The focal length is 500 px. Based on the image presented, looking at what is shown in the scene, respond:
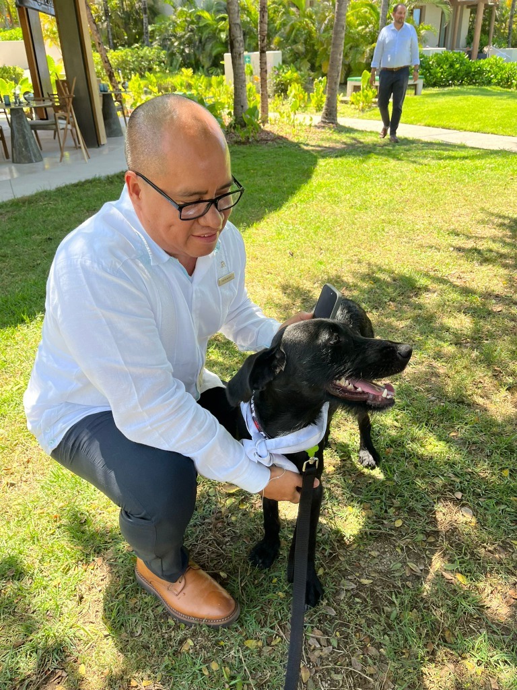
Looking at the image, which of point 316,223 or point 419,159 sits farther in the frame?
point 419,159

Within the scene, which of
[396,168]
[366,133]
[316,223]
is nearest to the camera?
[316,223]

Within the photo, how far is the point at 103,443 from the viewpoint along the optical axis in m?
1.96

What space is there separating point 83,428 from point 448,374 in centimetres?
255

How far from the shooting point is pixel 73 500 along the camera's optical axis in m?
2.73

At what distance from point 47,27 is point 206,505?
35503 mm

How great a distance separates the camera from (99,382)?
1761 millimetres

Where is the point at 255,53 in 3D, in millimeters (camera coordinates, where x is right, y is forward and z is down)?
(-120, 19766, -11495)

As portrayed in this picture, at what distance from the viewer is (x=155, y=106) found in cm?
174

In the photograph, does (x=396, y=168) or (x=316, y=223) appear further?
(x=396, y=168)

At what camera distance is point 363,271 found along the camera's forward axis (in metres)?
5.09

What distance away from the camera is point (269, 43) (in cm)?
2447

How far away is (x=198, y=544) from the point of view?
2523 millimetres

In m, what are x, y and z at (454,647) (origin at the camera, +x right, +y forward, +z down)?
(0.79, 2.01, 1.21)

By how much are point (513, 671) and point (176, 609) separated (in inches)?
53.4

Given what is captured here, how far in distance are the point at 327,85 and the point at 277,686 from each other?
12950 mm

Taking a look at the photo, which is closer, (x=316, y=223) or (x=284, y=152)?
(x=316, y=223)

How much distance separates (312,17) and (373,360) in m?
26.3

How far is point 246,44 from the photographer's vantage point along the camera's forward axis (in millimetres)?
24781

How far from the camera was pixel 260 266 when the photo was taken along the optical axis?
528 centimetres

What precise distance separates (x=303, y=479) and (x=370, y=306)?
2639 millimetres

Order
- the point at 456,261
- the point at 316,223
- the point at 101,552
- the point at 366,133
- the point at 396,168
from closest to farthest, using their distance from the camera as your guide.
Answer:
1. the point at 101,552
2. the point at 456,261
3. the point at 316,223
4. the point at 396,168
5. the point at 366,133

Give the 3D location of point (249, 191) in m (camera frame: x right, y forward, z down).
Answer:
(-0.14, 7.78, -2.39)
